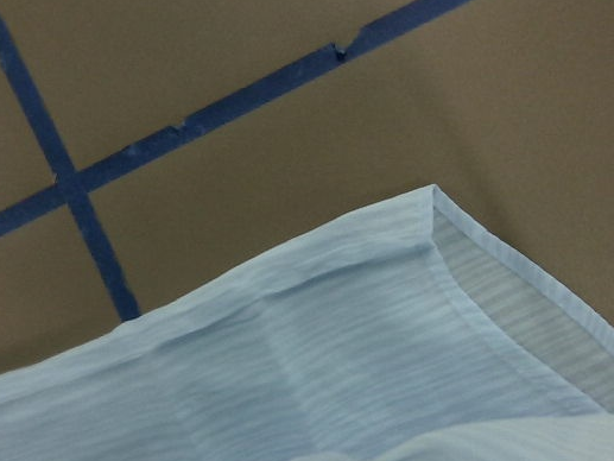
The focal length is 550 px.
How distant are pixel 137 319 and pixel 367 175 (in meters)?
0.110

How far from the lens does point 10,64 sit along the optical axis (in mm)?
228

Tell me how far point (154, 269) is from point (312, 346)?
7.2 centimetres

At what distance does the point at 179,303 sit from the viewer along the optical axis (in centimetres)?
22.3

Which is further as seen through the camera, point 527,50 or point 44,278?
point 44,278

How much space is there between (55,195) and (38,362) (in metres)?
0.071

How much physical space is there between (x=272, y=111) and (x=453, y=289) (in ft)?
0.321

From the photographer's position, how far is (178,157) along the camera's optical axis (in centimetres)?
22.1

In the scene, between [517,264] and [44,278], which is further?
[44,278]

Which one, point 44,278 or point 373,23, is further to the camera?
point 44,278

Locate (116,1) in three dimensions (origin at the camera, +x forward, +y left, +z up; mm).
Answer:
(220, 77, 93)

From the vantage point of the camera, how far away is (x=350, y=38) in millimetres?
209

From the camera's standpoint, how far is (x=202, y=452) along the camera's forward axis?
0.749 ft

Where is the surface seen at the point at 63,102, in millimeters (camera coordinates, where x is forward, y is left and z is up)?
(226, 101, 53)

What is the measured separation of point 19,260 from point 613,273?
0.238 m

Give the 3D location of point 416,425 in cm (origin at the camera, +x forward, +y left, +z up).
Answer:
(21.8, -4.3, -7.7)

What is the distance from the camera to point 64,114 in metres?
0.226

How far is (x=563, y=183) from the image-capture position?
20.4 centimetres

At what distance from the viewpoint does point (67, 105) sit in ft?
0.740

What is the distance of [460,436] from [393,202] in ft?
0.280

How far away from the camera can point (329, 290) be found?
0.215m
